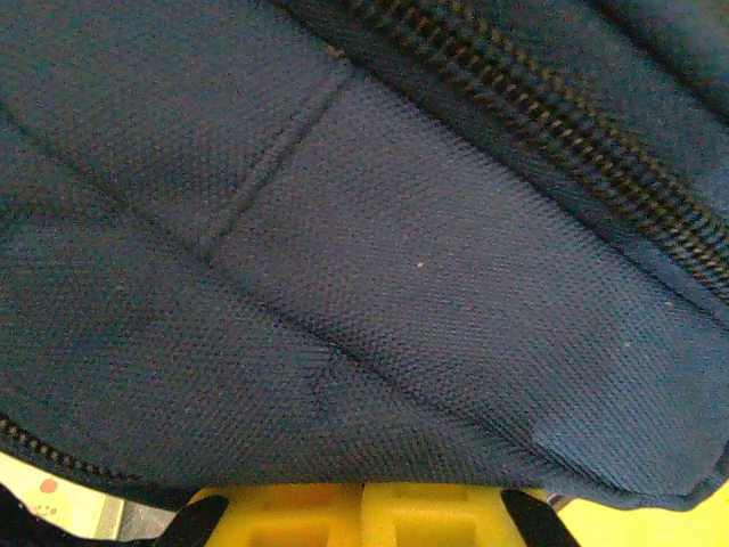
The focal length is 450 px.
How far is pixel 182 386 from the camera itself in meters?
0.066

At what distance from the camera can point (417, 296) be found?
69mm

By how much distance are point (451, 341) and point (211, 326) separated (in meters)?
0.036

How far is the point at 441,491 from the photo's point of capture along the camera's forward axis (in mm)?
64

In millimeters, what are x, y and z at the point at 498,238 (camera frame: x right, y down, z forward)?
(22, -6, 72)

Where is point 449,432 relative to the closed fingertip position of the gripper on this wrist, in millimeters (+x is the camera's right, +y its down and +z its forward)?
(12, -11, -26)

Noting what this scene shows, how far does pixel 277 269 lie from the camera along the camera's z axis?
0.217 ft

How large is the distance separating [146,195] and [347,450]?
0.047 metres

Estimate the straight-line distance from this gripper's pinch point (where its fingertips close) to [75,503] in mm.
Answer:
159

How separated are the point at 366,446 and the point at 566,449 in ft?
0.127

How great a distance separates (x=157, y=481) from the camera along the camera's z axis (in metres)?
0.070

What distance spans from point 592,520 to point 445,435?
0.221 metres

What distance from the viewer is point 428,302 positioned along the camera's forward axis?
0.229ft

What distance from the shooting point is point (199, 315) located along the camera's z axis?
64mm

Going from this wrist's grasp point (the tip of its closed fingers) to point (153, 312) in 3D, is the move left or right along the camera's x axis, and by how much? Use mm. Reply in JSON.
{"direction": "left", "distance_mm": 31}

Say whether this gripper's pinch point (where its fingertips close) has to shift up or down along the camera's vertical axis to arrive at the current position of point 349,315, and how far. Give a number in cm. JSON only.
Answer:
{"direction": "up", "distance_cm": 2.9}

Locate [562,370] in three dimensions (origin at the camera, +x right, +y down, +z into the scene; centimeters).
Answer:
(3.4, 1.6, 7.4)

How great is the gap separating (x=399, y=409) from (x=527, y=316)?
0.026m

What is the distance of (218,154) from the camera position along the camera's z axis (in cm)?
6.5

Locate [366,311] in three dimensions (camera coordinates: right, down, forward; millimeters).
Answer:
(1, 6, 67)

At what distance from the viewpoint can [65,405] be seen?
0.225 ft
